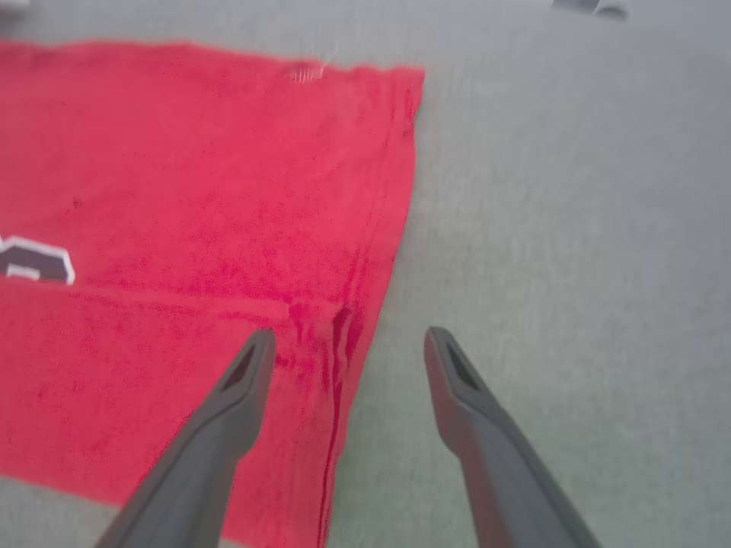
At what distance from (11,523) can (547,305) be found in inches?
10.35

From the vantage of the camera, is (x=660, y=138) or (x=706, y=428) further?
(x=660, y=138)

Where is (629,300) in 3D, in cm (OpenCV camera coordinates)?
(13.1, 1.3, 19.3)

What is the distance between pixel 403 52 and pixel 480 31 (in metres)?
0.063

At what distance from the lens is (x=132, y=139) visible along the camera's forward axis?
0.671ft

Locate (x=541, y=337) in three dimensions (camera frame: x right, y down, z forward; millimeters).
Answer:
(83, 30, 182)

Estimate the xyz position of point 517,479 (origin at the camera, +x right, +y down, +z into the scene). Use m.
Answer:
(0.025, 0.034, 0.063)

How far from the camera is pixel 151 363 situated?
16.4 cm

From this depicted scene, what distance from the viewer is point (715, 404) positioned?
0.583 ft

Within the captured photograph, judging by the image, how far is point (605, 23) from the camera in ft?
0.948

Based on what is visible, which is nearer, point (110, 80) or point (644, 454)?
point (644, 454)

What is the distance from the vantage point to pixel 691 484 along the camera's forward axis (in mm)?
164

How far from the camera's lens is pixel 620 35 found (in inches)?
11.23

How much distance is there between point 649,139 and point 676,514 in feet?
0.680

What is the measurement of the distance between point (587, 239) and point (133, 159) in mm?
250

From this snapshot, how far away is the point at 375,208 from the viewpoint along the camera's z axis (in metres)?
0.201

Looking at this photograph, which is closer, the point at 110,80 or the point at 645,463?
the point at 645,463

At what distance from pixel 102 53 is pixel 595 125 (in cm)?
32.4

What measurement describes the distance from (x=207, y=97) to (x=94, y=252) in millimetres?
114

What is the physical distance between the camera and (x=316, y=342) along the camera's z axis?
168mm

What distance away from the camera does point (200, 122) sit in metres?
0.213
